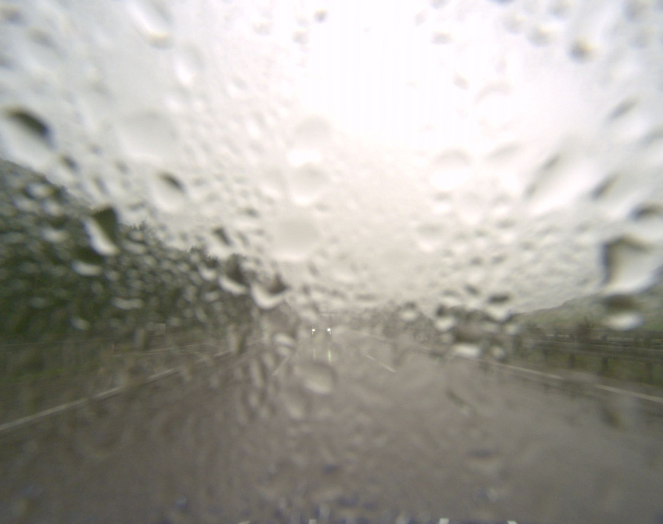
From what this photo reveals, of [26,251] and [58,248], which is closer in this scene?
[26,251]

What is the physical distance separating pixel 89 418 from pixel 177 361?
10.6 meters

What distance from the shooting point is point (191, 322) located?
5648 centimetres

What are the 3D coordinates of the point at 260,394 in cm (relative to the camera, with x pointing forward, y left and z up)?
(864, 169, -312)

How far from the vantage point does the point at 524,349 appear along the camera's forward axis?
521 inches

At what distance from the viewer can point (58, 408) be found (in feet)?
24.9

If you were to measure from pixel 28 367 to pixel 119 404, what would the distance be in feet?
19.4

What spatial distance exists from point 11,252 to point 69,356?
34594 mm

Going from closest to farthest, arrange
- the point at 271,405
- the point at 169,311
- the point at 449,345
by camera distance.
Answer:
the point at 271,405 → the point at 449,345 → the point at 169,311

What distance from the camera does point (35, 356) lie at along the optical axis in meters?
11.7

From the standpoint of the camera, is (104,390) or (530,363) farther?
(530,363)

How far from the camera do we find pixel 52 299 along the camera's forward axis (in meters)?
37.7

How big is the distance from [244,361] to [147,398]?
8.11m

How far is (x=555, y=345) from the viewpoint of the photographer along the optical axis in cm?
1428

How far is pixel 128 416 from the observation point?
6.72m

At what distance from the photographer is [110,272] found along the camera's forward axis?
45.5m

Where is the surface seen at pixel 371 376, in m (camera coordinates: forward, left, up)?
(10.99, -1.13, -3.37)

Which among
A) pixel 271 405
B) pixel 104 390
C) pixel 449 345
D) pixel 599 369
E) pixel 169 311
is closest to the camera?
pixel 271 405

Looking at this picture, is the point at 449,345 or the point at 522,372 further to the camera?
the point at 449,345

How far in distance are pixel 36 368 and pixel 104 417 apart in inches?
282

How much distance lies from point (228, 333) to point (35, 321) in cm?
2351

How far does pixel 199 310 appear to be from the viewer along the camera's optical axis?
59.6 metres

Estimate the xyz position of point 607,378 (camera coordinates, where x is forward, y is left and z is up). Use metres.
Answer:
(9.86, -7.01, -3.02)
